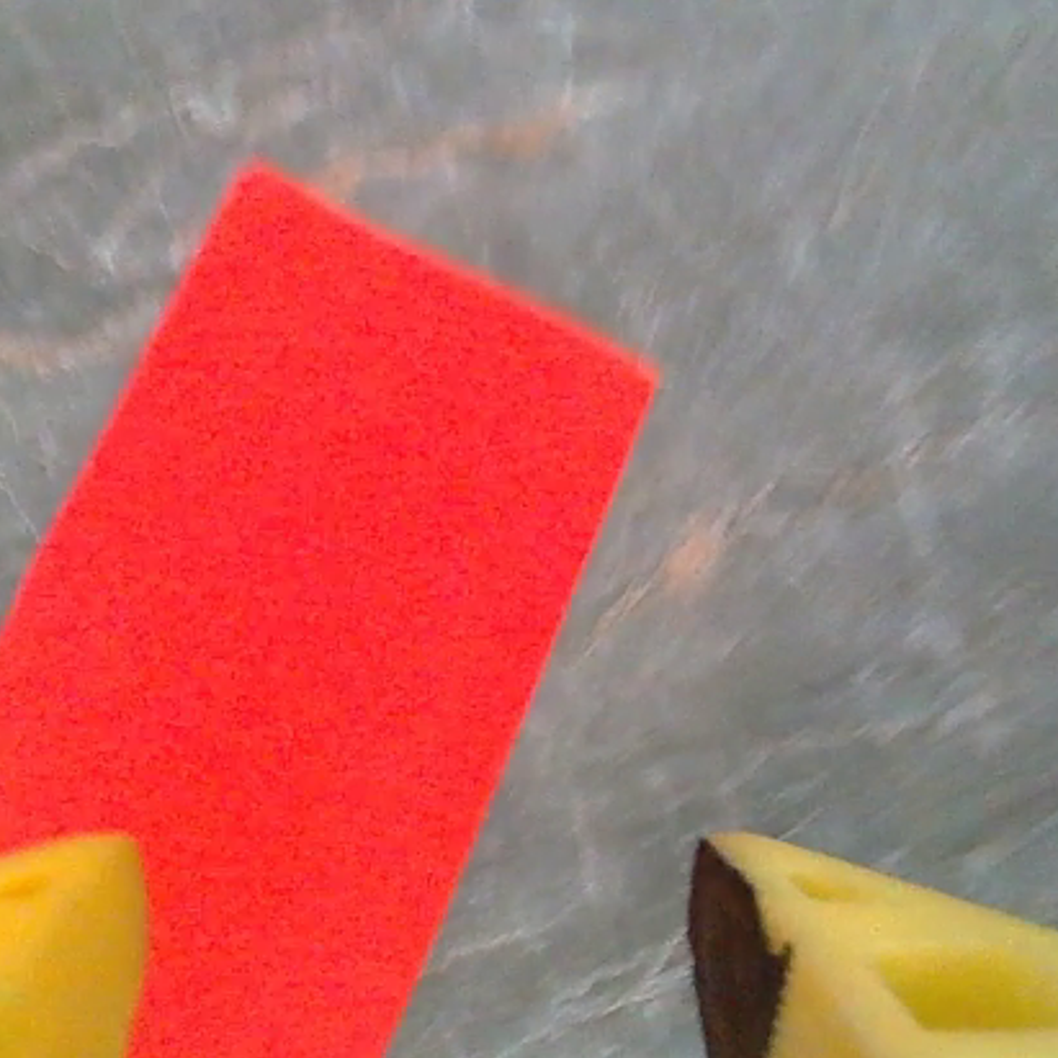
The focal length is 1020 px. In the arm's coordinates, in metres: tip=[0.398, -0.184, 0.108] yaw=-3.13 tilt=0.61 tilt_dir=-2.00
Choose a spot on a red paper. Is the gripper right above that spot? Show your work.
Red paper: at (266, 665)
Where the gripper would land: (260, 751)
Gap right in the image ≈ 0.001 m
Gap up in the image ≈ 0.016 m
Image right, in the arm's axes = (cos(yaw), sin(yaw)) = (cos(-3.13), sin(-3.13)) = (-1.000, -0.012)
Image up, in the arm's axes = (-sin(yaw), cos(yaw)) = (0.012, -1.000)
Move = gap right × image right + gap up × image up = 0.001 × (-1.000, -0.012) + 0.016 × (0.012, -1.000) = (-0.001, -0.016) m
Goal = tip + move = (0.398, -0.184) + (-0.001, -0.016) = (0.397, -0.200) m
Length of the move = √((-0.001)² + (-0.016)²) = 0.016 m
Lined up (within 0.02 m)? 0.016 < 0.02, so yes
